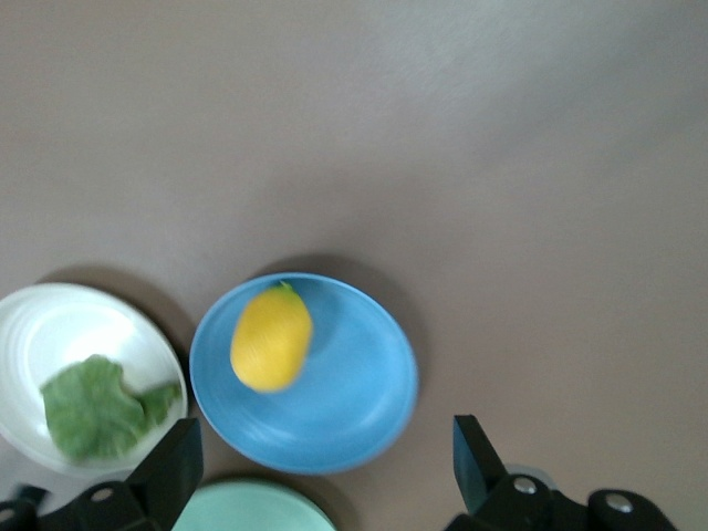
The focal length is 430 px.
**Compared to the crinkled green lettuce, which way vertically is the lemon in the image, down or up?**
up

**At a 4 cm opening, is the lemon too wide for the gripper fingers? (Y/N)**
Y

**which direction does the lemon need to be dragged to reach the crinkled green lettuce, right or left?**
left

